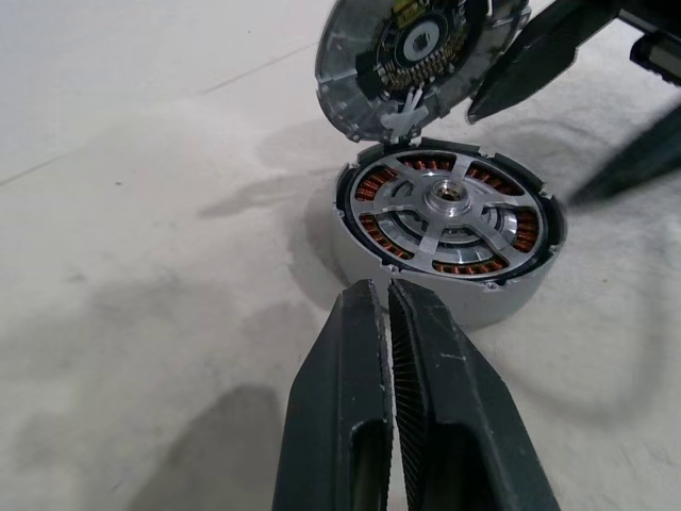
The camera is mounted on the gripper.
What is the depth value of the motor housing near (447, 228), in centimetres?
I'd estimate 16.6 centimetres.
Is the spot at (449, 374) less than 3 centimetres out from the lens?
No
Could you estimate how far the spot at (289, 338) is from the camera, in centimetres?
Around 15.3 centimetres.
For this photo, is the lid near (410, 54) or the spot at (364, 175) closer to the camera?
Should be the lid near (410, 54).
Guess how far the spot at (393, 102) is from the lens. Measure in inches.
About 6.7 inches from the camera.
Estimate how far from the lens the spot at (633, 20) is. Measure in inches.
About 6.1 inches.
